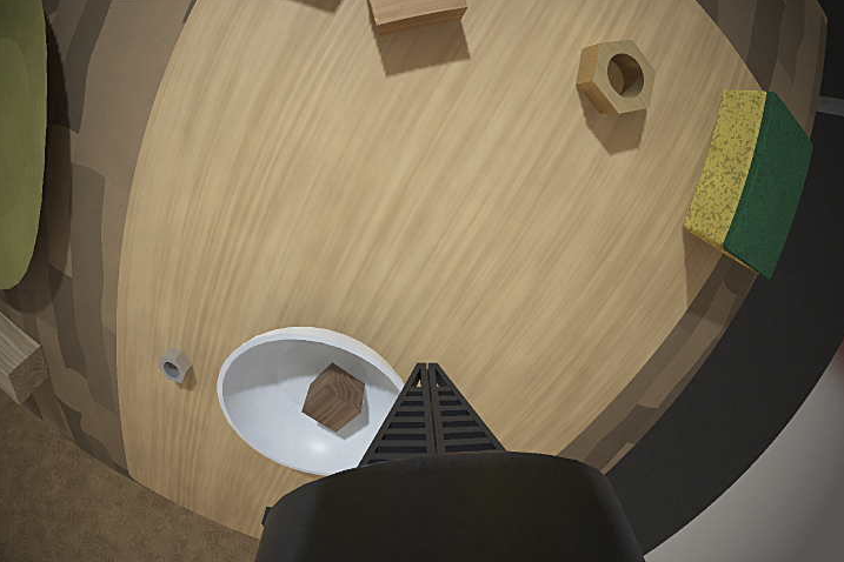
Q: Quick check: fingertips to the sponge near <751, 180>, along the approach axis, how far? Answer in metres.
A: 0.005 m.
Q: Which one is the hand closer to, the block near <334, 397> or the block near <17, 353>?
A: The block near <334, 397>.
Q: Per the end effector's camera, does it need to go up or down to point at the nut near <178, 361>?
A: Down.
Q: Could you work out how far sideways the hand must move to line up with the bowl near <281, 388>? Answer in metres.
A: Left: 0.081 m.
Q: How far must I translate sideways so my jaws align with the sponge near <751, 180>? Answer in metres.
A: Right: 0.160 m.
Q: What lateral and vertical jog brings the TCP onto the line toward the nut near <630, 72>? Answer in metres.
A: Right: 0.096 m, then up: 0.127 m.
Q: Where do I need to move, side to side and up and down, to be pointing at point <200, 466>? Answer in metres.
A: Left: 0.186 m, then down: 0.162 m.
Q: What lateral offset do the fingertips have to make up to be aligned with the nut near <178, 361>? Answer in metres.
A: Left: 0.148 m.
